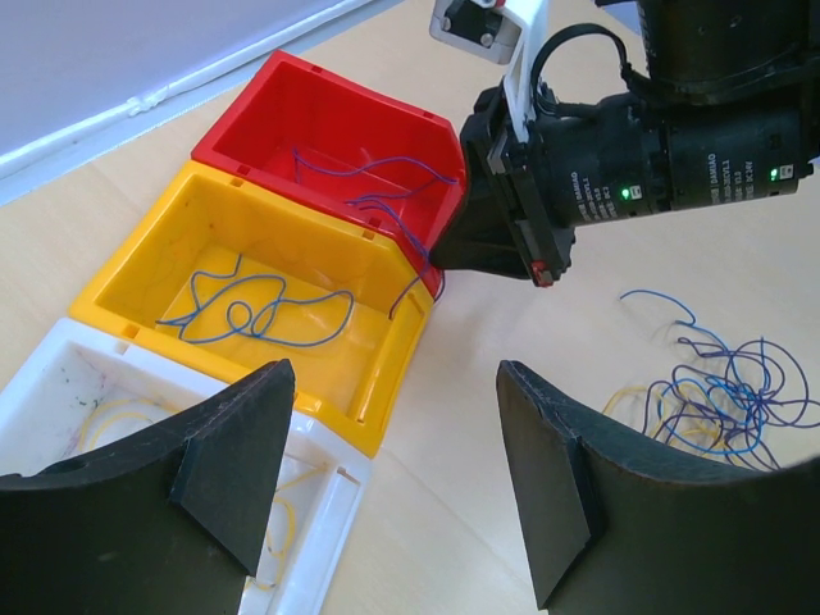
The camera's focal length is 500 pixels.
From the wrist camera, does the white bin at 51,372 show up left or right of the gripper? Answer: left
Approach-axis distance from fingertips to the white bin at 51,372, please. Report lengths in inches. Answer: ~2.4in
